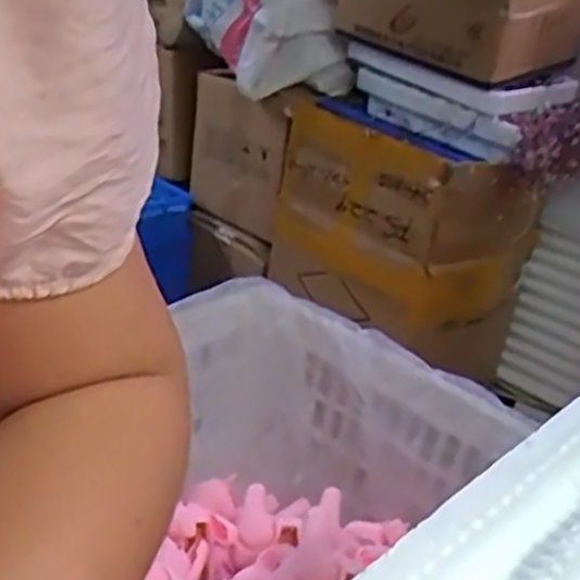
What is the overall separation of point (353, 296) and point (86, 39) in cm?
130.8

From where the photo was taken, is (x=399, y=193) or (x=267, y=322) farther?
(x=399, y=193)

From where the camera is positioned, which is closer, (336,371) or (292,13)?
(336,371)

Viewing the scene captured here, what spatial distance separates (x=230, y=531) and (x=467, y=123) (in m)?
0.82

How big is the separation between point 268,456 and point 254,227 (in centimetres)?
56.2

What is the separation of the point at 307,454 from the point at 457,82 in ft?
2.20

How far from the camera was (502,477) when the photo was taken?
33.4cm

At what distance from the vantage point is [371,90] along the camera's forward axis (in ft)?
4.93

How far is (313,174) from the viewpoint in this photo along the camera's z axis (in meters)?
1.51

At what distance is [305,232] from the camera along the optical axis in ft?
5.12

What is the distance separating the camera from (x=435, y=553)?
11.45 inches

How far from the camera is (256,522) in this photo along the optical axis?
33.93 inches

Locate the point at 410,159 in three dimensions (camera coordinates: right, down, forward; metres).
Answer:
(0.199, -0.215, 1.328)

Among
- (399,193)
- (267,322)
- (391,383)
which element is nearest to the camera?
(391,383)

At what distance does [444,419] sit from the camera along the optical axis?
3.443 feet

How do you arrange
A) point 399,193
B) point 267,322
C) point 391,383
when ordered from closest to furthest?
point 391,383
point 267,322
point 399,193

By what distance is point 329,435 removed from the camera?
120.9 centimetres

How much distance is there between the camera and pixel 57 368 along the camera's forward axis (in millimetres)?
294

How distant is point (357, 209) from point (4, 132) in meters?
1.27

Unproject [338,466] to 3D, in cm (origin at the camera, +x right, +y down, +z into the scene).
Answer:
(7.2, 25.8, 120.7)

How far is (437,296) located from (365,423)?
1.076ft

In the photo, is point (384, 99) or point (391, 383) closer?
point (391, 383)

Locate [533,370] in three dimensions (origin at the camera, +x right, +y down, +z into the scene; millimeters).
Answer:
(525, 173, 1749)
